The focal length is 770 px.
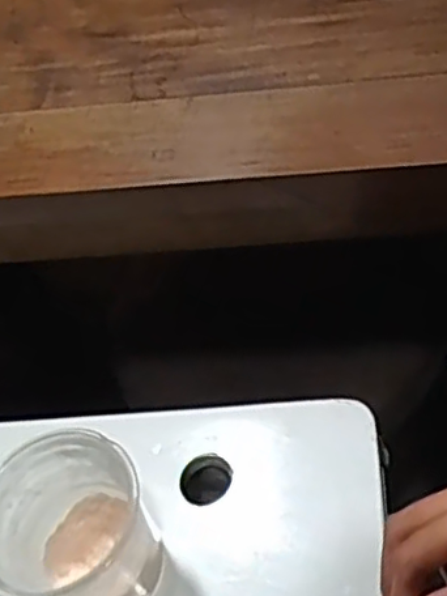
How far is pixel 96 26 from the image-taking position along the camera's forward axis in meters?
0.57

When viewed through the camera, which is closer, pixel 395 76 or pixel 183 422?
pixel 395 76

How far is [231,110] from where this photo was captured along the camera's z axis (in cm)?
48.6

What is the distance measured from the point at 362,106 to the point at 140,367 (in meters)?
0.43

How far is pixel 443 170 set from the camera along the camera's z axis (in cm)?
43.3

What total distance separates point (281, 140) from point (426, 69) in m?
0.11

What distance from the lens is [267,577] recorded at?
0.50 meters

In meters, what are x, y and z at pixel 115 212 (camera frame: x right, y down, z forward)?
(-0.067, -0.055, 0.496)

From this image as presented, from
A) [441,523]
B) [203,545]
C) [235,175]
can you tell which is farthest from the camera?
[203,545]

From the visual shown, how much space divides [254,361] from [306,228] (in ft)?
1.02

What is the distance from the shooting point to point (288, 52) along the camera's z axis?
0.51 m

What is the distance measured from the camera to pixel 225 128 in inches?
18.88

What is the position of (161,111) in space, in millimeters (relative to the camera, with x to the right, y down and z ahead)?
(-40, -121, 498)

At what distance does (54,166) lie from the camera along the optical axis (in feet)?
1.59

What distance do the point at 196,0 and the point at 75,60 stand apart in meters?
0.10

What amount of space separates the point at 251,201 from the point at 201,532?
0.22 metres

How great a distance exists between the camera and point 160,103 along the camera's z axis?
503mm

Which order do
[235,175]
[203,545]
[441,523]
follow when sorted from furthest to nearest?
[203,545], [235,175], [441,523]

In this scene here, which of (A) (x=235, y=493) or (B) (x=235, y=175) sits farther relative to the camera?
(A) (x=235, y=493)

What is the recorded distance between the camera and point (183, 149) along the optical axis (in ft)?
1.55

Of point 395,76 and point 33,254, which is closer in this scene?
point 395,76

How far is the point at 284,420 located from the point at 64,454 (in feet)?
0.51

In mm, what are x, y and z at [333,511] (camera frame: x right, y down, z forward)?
(73, 138, 508)
